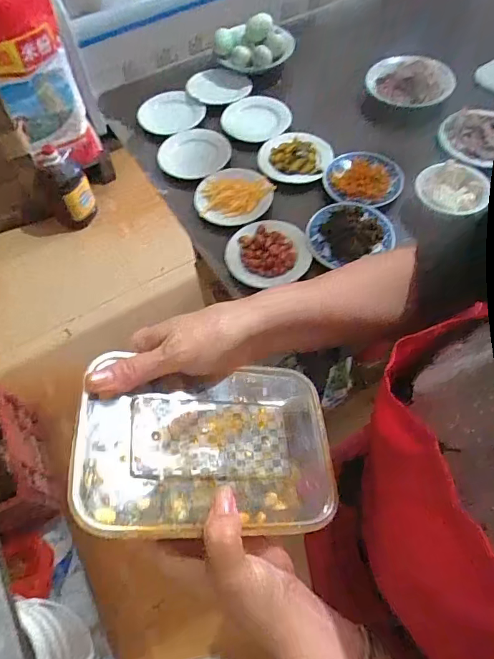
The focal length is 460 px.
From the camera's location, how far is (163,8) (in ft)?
4.446

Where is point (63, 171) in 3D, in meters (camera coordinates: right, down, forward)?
(-0.593, -0.510, 1.483)

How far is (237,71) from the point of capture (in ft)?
2.726

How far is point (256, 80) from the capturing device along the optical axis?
2.837 feet

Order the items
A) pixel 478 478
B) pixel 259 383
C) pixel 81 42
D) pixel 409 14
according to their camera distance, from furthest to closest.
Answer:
pixel 81 42 → pixel 409 14 → pixel 259 383 → pixel 478 478

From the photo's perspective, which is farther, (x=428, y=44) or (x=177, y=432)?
(x=428, y=44)

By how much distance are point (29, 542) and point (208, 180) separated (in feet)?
3.203

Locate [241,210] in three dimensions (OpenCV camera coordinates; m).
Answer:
(-0.008, -0.187, 0.723)

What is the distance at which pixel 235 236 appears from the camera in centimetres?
69.4

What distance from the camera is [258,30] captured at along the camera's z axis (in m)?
0.831

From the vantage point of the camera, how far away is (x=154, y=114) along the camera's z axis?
82.1cm

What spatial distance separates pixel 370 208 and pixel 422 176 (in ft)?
0.313

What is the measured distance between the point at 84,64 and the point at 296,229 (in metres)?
1.041

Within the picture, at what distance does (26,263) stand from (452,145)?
1.387 meters

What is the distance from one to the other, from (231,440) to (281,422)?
0.042 metres

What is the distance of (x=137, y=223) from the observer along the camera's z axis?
5.645 feet

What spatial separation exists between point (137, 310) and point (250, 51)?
92.3 centimetres

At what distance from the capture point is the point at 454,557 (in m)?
0.239

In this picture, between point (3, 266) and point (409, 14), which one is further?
point (3, 266)

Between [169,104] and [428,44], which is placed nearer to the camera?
[169,104]

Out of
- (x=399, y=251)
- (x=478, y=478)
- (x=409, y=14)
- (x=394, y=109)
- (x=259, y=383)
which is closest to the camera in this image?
(x=478, y=478)

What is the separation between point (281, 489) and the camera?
1.029 feet

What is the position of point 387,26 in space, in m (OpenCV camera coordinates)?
(0.304, -0.654, 0.994)
